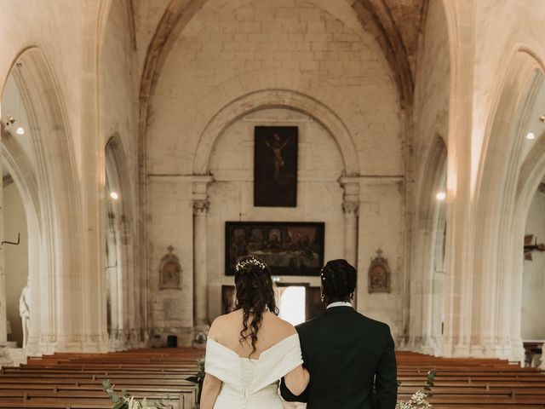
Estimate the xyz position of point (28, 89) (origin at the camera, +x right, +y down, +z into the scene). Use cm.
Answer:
(-442, -209, 1306)

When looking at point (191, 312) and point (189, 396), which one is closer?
point (189, 396)

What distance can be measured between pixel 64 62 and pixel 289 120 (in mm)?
9516

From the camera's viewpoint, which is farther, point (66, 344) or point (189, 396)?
point (66, 344)

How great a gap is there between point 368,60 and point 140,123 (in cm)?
693

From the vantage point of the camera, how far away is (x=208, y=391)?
3.72m

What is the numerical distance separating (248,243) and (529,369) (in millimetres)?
12219

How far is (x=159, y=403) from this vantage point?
431 cm

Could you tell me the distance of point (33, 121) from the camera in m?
13.6

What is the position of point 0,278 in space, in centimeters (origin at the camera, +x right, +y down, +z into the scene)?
(-372, 101, 986)

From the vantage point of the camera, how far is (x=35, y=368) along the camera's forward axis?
9430 mm

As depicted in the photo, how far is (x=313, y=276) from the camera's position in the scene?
69.3 ft

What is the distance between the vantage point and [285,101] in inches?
840

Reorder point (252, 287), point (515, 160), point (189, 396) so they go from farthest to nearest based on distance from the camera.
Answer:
point (515, 160), point (189, 396), point (252, 287)

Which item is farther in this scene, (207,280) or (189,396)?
(207,280)

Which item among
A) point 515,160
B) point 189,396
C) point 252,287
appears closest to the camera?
point 252,287

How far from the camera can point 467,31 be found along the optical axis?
43.9 feet

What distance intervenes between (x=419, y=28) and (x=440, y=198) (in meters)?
4.82

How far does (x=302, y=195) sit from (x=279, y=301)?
321 cm

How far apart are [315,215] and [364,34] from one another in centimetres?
550

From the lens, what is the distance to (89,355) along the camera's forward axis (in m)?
13.0

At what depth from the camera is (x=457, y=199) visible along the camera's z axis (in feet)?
43.9

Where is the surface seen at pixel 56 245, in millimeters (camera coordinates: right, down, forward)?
(-4200, 804, 14016)
